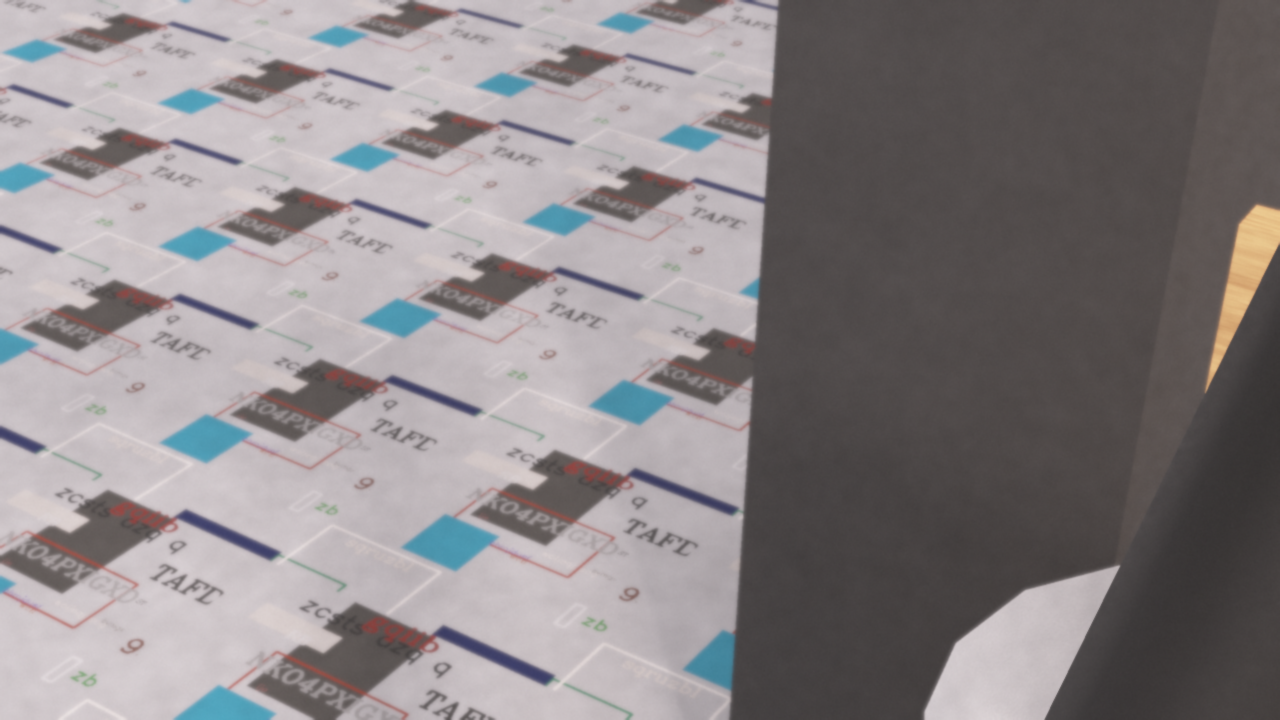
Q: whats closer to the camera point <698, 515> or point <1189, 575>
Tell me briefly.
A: Of point <698, 515> and point <1189, 575>, the shallower in depth is point <1189, 575>.
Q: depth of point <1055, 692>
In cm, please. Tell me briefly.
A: The distance between the lens and point <1055, 692> is 41.6 cm.
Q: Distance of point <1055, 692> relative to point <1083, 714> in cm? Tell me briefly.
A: A straight line from point <1083, 714> to point <1055, 692> would be 2.9 cm long.
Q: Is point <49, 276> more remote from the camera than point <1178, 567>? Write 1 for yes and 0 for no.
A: 1
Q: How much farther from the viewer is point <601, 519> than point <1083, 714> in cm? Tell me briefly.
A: The range offset of point <601, 519> beyond point <1083, 714> is 176.2 cm.
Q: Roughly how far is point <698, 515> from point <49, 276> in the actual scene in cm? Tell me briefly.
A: The straight-line distance between point <698, 515> and point <49, 276> is 97.7 cm.
